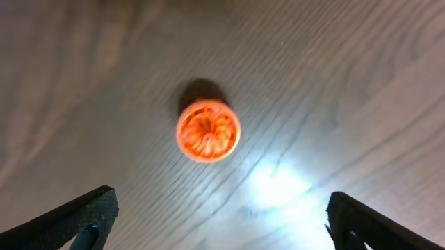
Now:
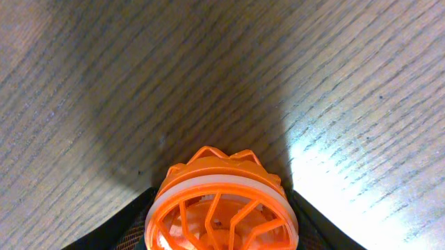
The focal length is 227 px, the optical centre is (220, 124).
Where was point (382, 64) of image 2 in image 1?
[255, 58]
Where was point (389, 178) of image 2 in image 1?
[273, 109]
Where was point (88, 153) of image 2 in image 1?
[133, 112]
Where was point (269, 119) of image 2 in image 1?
[213, 86]
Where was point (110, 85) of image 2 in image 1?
[143, 78]
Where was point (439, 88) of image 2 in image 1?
[280, 65]
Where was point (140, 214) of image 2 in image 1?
on the gripper
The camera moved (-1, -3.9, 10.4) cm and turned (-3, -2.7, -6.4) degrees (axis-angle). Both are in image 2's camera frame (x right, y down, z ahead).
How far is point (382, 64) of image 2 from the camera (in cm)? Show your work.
Match in image 1: (255, 58)
Lens distortion: small
With the camera's turn undone = (255, 58) rotated by (3, 2.7, 6.4) degrees = (275, 49)
Shift in x = 275 - 382 = -107 px
Pixels from centre = 275 - 220 = 55 px
Depth = (focal length · move right - pixels from centre · move ahead) / shift = (227 · (-1) - 55 · 10.4) / (-107) = (-227 - 572) / (-107) = -799 / (-107) = 7.5 cm
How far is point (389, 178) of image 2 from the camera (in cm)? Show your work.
Match in image 1: (273, 109)
Lens distortion: small
With the camera's turn undone = (273, 109) rotated by (3, 2.7, 6.4) degrees = (287, 103)
Shift in x = 287 - 389 = -102 px
Pixels from centre = 287 - 220 = 67 px
Depth = (focal length · move right - pixels from centre · move ahead) / shift = (227 · (-1) - 67 · 10.4) / (-102) = (-227 - 696.8) / (-102) = -923.8 / (-102) = 9.1 cm
